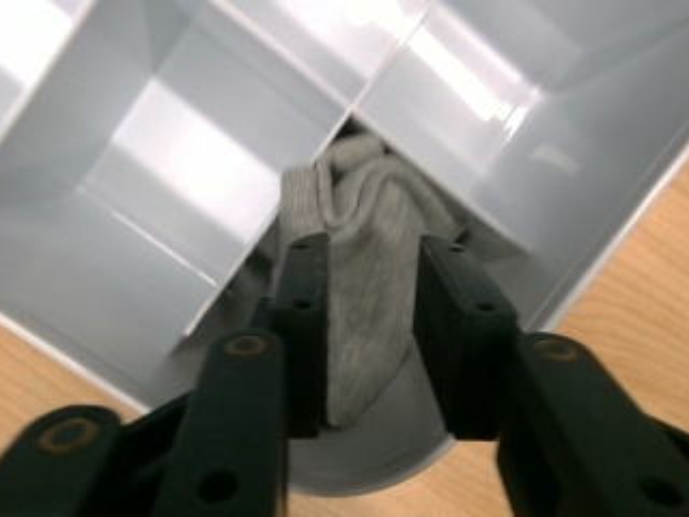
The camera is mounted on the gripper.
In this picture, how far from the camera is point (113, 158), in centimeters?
Approximately 15.9 centimeters
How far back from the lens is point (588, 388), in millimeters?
Approximately 62 millimeters
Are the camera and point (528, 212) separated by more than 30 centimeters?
No
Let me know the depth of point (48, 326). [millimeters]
Approximately 96 millimeters
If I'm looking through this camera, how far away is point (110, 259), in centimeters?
Approximately 13.8 centimeters
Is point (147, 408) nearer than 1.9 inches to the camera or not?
No
